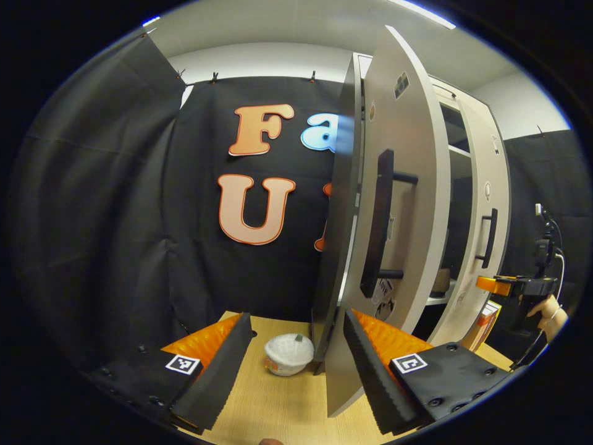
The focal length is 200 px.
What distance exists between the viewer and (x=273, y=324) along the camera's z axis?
2.430 feet

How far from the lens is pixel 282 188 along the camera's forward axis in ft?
2.499

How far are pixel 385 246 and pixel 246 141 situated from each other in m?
0.769

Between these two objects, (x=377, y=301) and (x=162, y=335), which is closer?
(x=377, y=301)

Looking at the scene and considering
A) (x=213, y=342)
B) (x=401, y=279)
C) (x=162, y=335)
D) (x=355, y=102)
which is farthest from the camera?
(x=162, y=335)

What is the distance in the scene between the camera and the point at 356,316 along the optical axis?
0.415 ft

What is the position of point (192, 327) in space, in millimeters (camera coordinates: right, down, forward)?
(-539, 614, 780)

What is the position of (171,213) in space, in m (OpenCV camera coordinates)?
(-0.524, -0.045, 0.709)

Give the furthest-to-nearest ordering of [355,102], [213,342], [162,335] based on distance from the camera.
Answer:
[162,335] > [355,102] > [213,342]

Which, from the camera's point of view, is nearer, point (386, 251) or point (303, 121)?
point (386, 251)

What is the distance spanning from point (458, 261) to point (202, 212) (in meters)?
1.076

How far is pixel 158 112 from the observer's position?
1.880 ft

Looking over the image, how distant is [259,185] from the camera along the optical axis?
768 mm

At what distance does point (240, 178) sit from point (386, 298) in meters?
0.729

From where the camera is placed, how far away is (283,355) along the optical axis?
418 mm

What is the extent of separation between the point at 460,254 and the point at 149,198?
3.987ft

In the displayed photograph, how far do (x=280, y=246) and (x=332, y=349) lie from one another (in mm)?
494

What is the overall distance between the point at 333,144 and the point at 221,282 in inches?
32.92

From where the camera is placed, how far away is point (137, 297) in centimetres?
53.3

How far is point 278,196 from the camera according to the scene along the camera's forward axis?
2.510 feet

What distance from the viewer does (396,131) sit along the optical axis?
0.200 meters

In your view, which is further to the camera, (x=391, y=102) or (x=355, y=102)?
(x=355, y=102)

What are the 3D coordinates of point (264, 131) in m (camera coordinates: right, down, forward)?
(-0.142, -0.450, 0.775)
